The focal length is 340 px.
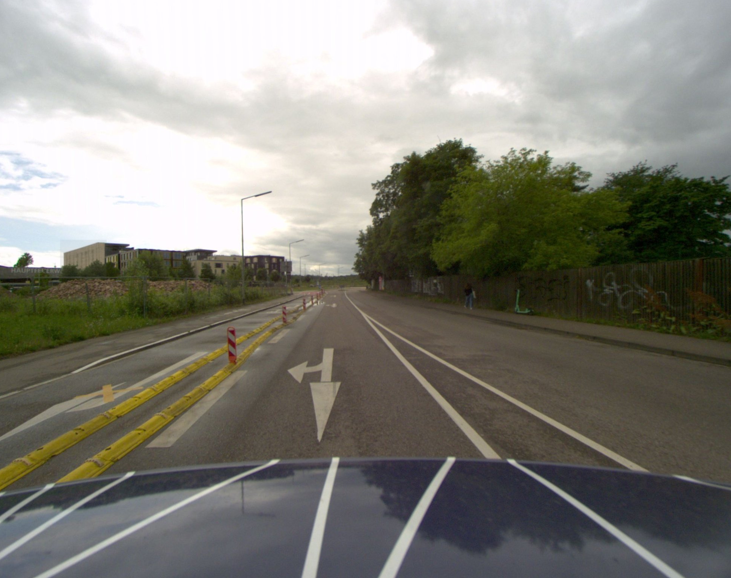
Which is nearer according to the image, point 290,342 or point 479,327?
point 290,342

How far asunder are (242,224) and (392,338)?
19534 mm

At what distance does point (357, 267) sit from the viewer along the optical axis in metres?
68.5

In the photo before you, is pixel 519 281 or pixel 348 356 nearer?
pixel 348 356

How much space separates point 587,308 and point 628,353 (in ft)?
16.4

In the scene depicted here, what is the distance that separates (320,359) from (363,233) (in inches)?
2384

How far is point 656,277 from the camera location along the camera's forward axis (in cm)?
1108

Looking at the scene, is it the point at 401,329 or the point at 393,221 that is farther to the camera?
the point at 393,221

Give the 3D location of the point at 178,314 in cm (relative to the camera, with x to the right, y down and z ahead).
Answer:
(-931, 127, 1618)

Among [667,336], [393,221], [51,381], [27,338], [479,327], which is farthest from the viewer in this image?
[393,221]

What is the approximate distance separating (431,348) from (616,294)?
7.65 m

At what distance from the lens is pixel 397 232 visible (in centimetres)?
2790

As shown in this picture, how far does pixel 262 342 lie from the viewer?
968 centimetres

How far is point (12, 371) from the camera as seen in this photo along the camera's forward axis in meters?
6.35

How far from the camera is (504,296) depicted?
746 inches

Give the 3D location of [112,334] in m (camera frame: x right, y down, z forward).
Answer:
(-8.40, 1.49, 10.59)

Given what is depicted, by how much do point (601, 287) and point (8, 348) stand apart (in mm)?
17826

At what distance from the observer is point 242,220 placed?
1015 inches

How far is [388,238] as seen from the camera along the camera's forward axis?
32723 millimetres

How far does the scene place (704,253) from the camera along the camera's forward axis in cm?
5265

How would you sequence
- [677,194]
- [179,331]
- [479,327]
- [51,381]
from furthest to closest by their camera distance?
1. [677,194]
2. [479,327]
3. [179,331]
4. [51,381]

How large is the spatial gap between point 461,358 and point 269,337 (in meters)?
5.81

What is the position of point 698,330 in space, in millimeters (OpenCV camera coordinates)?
(8806, 1095, 9978)
